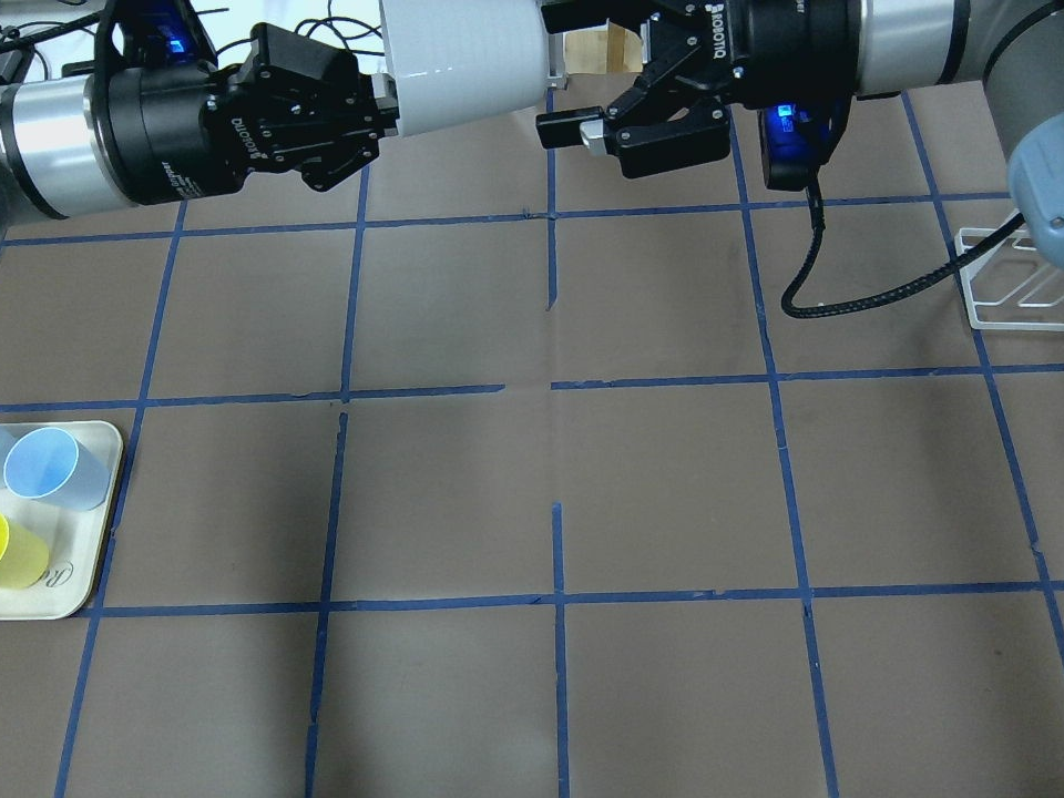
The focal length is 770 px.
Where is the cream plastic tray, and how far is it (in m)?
(73, 538), 0.838 m
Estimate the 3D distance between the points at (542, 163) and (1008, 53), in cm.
70.4
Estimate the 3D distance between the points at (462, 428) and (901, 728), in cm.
52.6
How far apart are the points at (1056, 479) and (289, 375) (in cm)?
84.4
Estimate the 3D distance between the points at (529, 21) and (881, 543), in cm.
62.8
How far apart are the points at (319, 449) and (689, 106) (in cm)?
60.2
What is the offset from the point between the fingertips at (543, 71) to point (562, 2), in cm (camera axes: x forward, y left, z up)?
0.7, -1.1, 4.4
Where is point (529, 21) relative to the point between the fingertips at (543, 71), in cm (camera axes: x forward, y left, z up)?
-4.5, 0.8, 0.7
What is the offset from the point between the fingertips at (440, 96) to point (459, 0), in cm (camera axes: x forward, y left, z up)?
-6.0, -1.7, 2.7
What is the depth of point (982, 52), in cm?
38.6
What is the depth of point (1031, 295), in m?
0.889
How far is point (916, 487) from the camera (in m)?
0.810
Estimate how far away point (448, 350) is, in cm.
90.9
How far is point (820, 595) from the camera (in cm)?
77.4
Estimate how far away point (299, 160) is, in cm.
46.8
